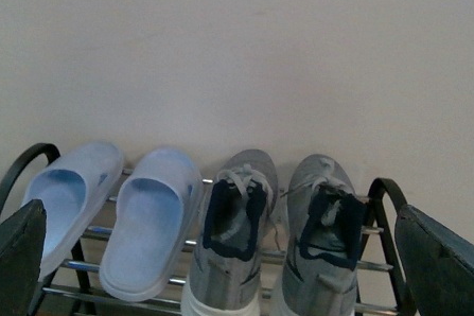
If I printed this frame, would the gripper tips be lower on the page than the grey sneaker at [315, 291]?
no
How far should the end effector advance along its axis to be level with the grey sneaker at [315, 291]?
17 cm
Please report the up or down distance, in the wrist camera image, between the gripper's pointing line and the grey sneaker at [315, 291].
25 cm down
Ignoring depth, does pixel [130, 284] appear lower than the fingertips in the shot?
yes
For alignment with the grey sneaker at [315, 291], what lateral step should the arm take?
11 cm right
